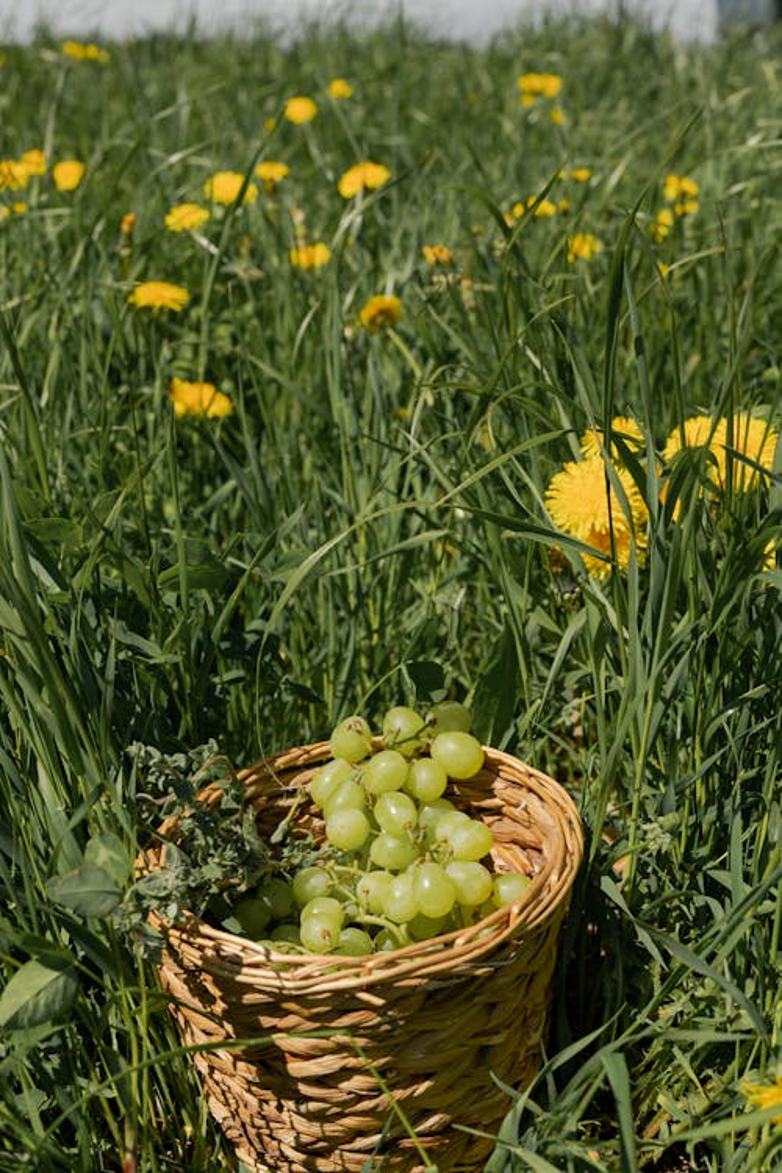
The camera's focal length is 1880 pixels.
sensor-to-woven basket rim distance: 72 cm
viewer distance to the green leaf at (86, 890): 71 cm
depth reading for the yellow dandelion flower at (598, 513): 86 cm
